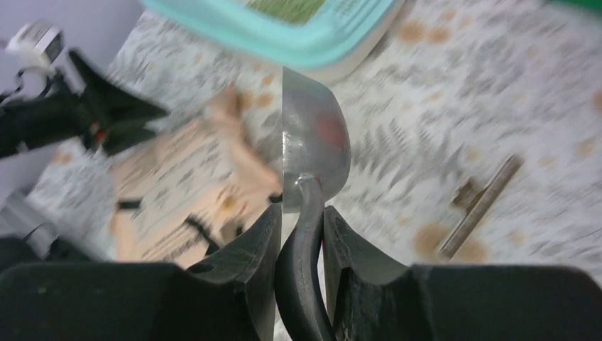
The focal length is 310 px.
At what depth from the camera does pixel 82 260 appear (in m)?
0.505

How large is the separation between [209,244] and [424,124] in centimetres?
32.1

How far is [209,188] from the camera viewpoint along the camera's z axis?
15.28 inches

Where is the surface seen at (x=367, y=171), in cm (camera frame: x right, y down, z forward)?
(8.6, -0.3, 41.6)

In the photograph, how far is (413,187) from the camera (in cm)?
39.1

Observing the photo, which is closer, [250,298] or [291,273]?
[250,298]

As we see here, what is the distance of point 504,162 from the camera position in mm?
368

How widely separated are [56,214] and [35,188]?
0.096m

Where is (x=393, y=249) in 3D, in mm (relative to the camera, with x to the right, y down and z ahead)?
(110, 92, 377)

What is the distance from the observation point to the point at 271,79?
1.674ft

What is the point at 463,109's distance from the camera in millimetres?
402

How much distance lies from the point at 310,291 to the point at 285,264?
14mm

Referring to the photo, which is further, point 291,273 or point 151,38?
point 151,38

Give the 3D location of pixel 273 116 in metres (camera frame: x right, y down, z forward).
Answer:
(-0.048, -0.092, 0.487)

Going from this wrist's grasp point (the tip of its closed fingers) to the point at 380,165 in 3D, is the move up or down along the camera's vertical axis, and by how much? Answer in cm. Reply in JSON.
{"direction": "up", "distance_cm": 3.0}

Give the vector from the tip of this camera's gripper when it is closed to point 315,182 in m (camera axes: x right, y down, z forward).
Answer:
(0.007, -0.014, 0.009)

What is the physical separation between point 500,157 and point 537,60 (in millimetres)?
143

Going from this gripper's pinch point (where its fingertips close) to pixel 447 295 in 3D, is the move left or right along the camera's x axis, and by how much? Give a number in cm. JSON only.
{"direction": "right", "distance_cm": 1.6}

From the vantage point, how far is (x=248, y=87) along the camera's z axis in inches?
20.46

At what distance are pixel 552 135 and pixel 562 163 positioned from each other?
0.035 meters

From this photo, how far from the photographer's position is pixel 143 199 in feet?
1.395

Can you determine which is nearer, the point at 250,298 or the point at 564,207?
the point at 250,298

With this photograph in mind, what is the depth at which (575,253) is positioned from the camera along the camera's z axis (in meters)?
0.321

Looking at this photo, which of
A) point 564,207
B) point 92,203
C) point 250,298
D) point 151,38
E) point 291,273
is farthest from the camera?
point 151,38

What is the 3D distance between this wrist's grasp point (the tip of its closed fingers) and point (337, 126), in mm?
59

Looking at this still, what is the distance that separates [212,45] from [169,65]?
0.321 feet

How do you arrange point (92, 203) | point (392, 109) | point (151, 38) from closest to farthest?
point (392, 109)
point (92, 203)
point (151, 38)
